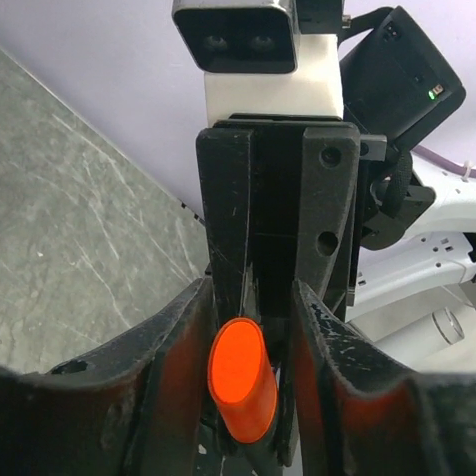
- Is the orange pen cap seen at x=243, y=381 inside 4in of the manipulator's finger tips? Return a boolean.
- True
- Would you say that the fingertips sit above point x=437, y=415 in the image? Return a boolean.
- True
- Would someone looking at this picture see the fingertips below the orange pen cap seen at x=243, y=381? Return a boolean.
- False
